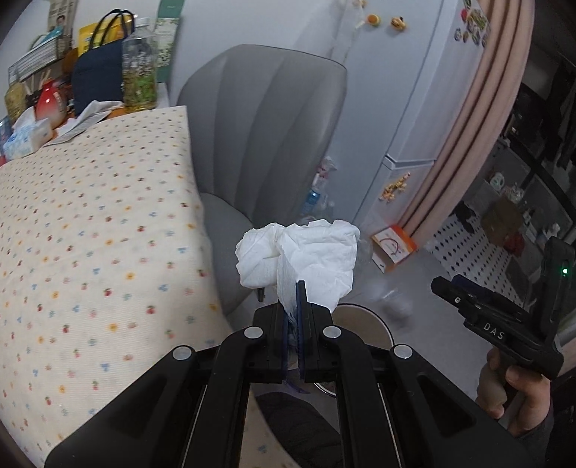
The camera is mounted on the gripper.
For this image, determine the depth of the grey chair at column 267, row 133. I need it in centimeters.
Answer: 50.3 cm.
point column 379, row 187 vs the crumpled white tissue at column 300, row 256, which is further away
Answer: Point column 379, row 187.
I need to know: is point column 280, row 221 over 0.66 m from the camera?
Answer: No.
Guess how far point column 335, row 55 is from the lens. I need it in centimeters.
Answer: 76.4 cm.
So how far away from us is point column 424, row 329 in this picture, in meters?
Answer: 0.976 m.
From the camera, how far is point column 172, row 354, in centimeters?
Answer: 6.4 cm.
